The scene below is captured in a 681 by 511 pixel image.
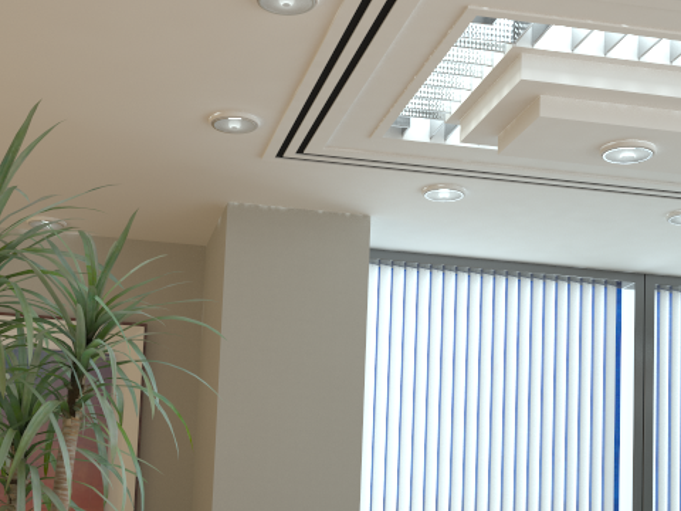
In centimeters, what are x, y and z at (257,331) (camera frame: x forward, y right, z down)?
(667, -44, 40)

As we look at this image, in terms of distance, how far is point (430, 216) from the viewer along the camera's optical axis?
6.96 m

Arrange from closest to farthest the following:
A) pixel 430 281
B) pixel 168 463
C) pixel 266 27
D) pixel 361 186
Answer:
pixel 266 27 → pixel 361 186 → pixel 168 463 → pixel 430 281

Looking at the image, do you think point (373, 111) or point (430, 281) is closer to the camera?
point (373, 111)

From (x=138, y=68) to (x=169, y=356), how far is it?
2713mm

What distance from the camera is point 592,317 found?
26.3 ft

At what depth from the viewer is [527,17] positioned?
4.59 metres

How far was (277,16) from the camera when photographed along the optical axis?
464 centimetres

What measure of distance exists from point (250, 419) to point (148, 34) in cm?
243

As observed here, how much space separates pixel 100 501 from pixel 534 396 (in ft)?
8.94

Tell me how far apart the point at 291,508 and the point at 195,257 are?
1871 millimetres

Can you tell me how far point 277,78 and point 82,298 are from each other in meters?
2.65

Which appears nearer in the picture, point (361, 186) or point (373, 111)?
point (373, 111)

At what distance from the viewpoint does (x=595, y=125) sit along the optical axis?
5076mm

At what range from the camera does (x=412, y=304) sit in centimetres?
772

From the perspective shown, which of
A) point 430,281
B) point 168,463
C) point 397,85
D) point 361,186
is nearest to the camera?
point 397,85

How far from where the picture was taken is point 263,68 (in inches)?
200

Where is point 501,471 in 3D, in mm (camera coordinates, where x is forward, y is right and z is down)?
(7635, 989, 1323)

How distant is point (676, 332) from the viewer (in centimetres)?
807

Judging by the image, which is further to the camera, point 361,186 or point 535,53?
point 361,186

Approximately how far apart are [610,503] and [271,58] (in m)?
4.04

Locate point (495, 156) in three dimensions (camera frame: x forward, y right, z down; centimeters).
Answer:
(601, 72, -45)

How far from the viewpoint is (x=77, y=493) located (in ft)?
23.3
